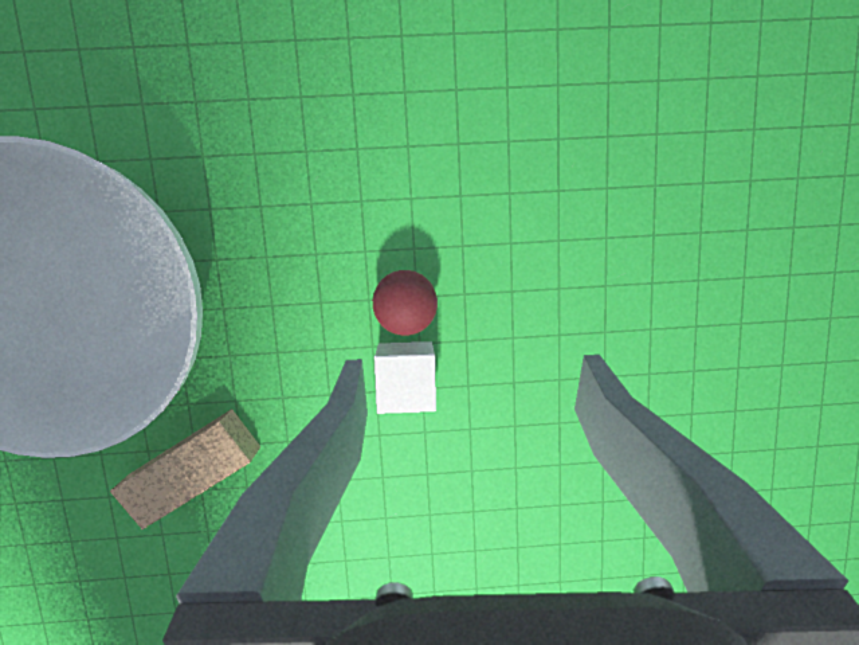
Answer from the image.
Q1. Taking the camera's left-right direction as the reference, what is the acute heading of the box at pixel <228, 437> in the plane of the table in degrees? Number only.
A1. 32

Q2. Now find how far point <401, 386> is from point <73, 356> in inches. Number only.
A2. 9

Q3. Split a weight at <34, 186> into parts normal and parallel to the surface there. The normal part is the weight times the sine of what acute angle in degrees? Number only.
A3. 45

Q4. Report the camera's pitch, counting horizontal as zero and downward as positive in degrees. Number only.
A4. 79

